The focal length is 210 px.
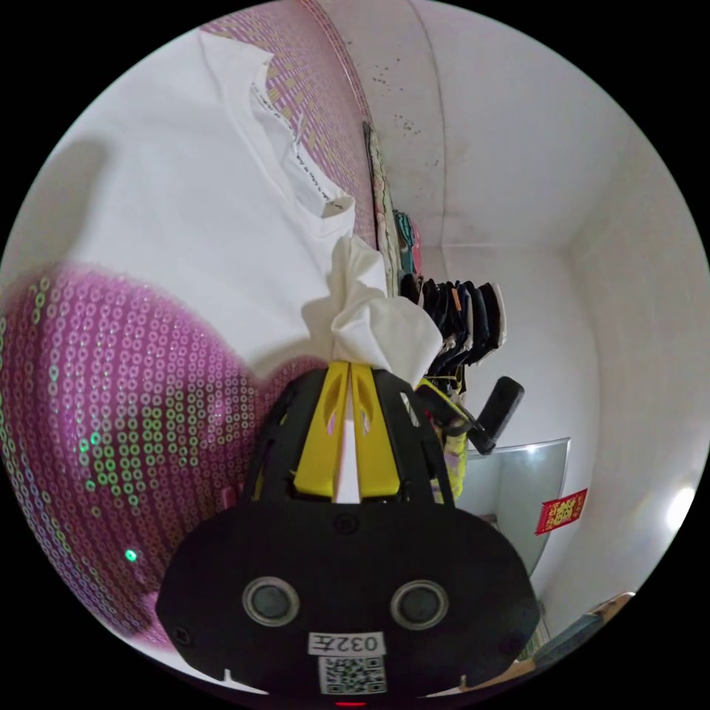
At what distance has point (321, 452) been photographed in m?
0.072

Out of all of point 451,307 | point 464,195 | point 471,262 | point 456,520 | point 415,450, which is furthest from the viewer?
point 471,262

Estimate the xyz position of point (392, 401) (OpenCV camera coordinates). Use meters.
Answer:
(0.016, 0.018, 0.095)

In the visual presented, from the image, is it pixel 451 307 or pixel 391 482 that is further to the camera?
pixel 451 307

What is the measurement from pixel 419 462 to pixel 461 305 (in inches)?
31.44

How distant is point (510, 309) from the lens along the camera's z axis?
5.170 feet

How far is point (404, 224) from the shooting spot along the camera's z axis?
141.2 cm

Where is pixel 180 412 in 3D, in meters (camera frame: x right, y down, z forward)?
(-0.060, 0.017, 0.054)

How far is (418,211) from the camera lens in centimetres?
144.6

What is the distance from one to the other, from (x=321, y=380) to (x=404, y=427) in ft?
0.160

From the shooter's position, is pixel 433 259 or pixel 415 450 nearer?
pixel 415 450

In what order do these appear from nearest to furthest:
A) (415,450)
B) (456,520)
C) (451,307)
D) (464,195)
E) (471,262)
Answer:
(456,520), (415,450), (451,307), (464,195), (471,262)

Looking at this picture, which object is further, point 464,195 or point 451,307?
point 464,195

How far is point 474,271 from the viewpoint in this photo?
170.0cm

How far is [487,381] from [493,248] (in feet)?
4.310

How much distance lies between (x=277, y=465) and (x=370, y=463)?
1.29 inches

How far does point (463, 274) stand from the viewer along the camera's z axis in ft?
5.695

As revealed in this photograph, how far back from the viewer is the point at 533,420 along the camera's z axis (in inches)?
57.54

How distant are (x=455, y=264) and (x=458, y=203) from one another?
0.605m

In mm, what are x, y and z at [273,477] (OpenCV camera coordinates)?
(-29, 39, 61)

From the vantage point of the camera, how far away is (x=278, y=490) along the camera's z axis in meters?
0.058

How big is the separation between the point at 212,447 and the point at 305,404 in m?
0.043

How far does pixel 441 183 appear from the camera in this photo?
3.693ft
